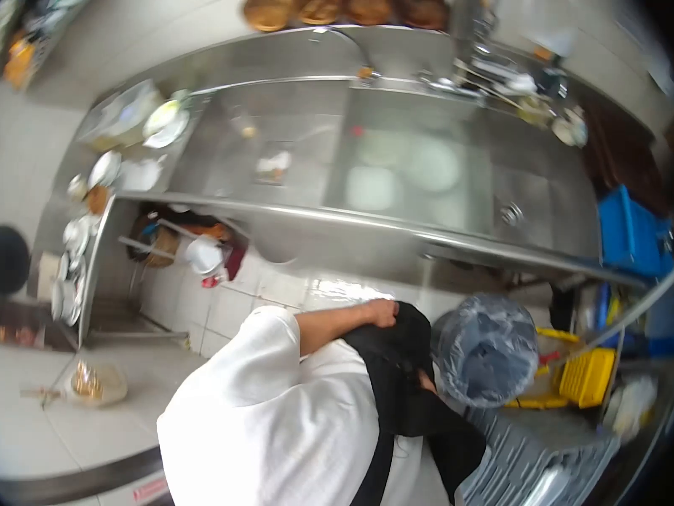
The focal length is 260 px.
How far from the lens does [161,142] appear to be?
0.810m

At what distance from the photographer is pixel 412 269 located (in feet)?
4.267

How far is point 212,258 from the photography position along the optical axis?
150.1 centimetres

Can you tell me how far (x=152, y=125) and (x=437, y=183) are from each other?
113.4cm

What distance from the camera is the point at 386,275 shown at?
4.482ft

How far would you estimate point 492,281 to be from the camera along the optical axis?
122.4 cm

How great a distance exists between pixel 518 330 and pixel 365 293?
841mm

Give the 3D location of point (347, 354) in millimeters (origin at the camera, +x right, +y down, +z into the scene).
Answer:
(19, 173, 419)

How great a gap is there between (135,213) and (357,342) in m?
1.774

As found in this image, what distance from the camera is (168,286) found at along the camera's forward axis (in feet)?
5.162

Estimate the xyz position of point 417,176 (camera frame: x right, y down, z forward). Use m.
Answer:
(0.278, -0.256, 0.834)

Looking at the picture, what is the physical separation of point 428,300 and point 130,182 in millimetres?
1586

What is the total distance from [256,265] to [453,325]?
1138 mm

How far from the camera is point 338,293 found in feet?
4.654

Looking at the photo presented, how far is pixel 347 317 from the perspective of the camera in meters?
0.491

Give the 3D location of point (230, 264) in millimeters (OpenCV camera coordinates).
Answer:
(-646, 72, 1500)

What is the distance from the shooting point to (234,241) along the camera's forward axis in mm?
1488
